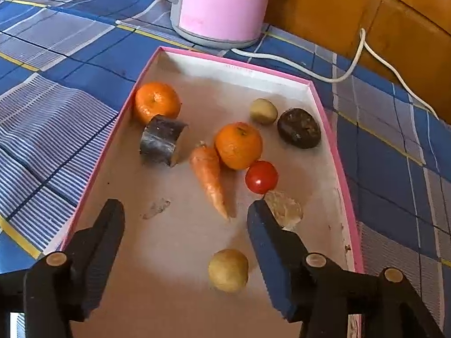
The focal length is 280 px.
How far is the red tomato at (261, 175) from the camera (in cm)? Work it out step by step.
Real size ≈ 2.6 cm
Edge pixels: (246, 185), (275, 168)
Apparent size = √((275 − 246)² + (185 − 168)²) = 34 px
Depth = focal length × real size / apparent size = 280 × 2.6 / 34 = 21.4 cm
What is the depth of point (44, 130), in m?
0.232
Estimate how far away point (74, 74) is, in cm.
30.7
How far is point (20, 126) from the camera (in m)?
0.232
